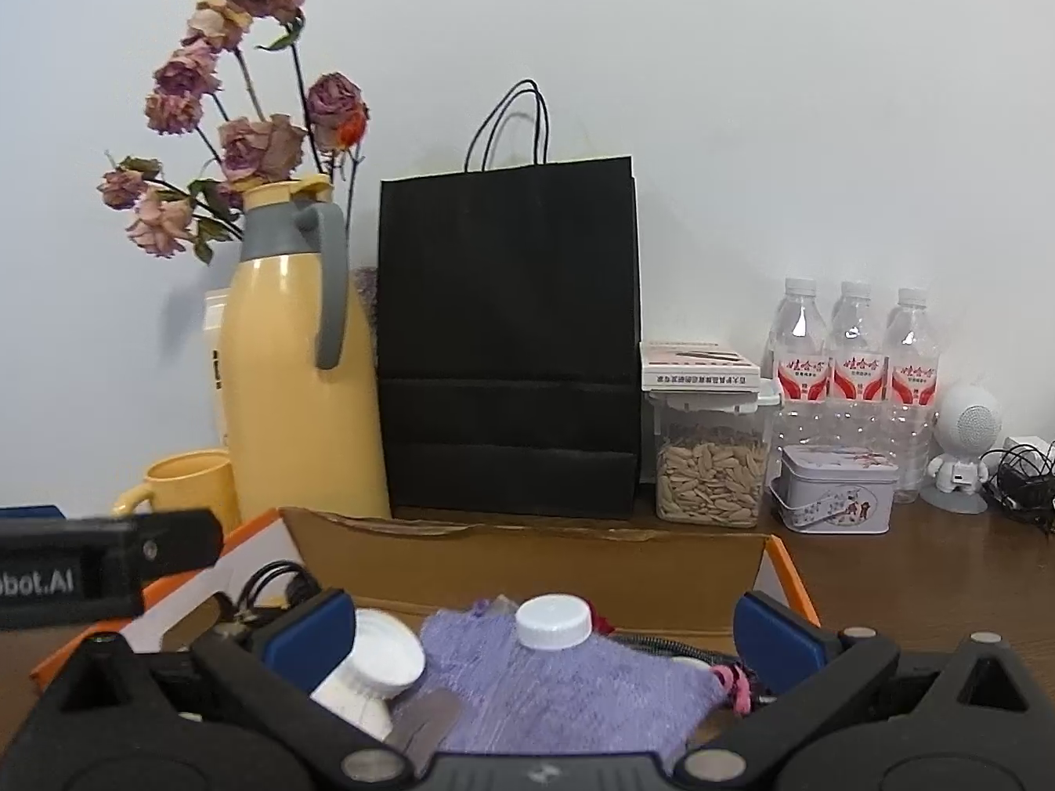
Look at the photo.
From the camera's viewpoint, would 'go left of the white bottle at [379, 666]' be a good hint for finding the white-capped bottle at [553, 619]?
(A) yes (B) no
B
A horizontal scan of the image sees the white bottle at [379, 666] before the white-capped bottle at [553, 619]. At which edge, right or left, does the scan finish?
(A) right (B) left
A
